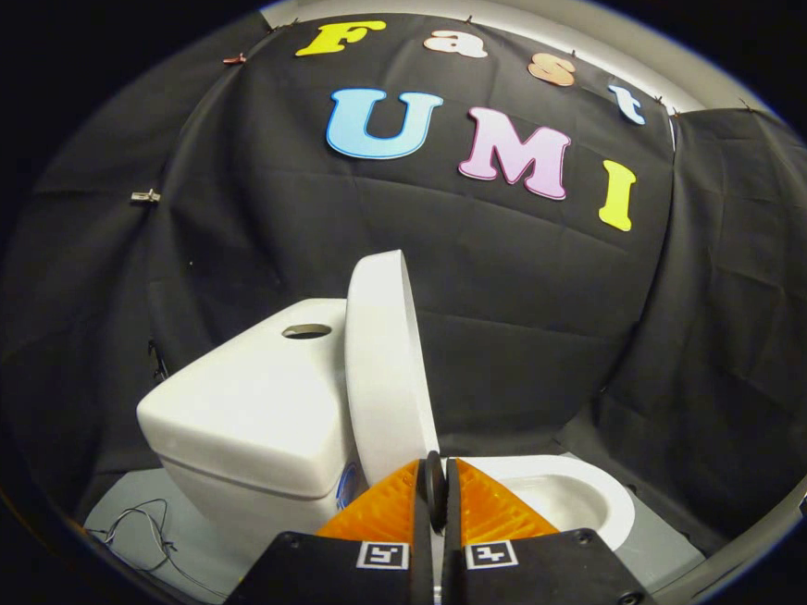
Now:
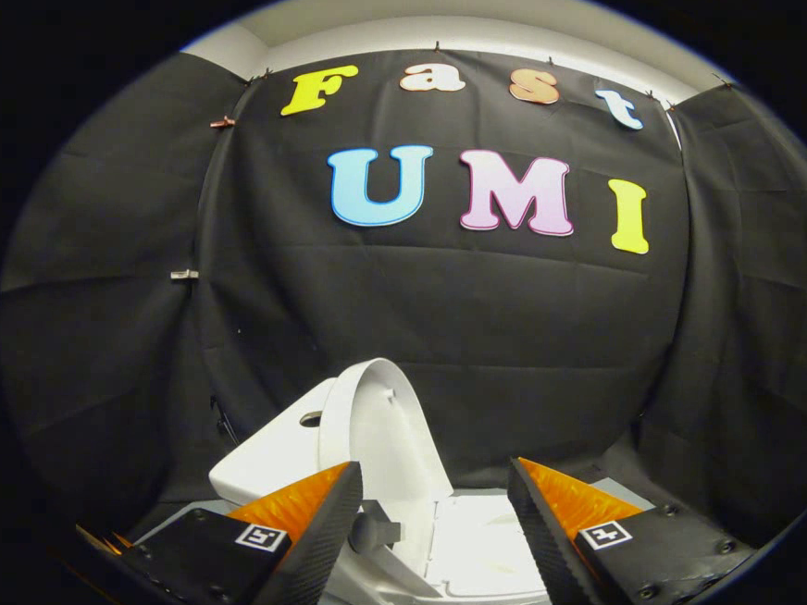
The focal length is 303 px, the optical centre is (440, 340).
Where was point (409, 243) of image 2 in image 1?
[401, 181]
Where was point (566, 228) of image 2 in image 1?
[560, 193]
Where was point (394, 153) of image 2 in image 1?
[404, 97]
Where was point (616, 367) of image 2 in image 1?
[586, 336]
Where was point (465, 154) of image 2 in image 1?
[474, 110]
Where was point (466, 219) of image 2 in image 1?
[465, 166]
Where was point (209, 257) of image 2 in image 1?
[176, 181]
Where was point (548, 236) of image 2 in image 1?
[541, 197]
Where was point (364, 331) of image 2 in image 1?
[335, 265]
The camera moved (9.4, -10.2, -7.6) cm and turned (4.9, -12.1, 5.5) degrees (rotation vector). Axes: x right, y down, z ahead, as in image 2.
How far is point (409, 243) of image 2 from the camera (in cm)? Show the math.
Match in image 1: (401, 181)
Lens distortion: too large to triangulate
Depth by eye ≈ 82.1 cm
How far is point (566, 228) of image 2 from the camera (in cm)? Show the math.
Match in image 1: (560, 193)
Lens distortion: too large to triangulate
Depth by eye ≈ 81.3 cm
